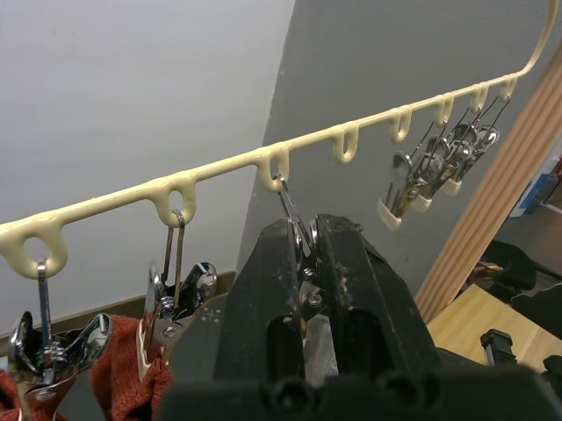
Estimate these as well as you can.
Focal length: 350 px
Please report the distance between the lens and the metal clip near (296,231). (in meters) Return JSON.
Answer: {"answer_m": 0.096}
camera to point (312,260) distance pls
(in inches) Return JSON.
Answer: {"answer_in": 3.8}
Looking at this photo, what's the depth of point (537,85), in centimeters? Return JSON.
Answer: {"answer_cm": 35.4}
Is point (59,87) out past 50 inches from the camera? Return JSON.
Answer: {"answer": false}
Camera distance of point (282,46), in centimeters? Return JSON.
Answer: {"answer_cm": 90.9}
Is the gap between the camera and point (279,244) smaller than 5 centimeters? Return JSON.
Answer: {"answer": false}
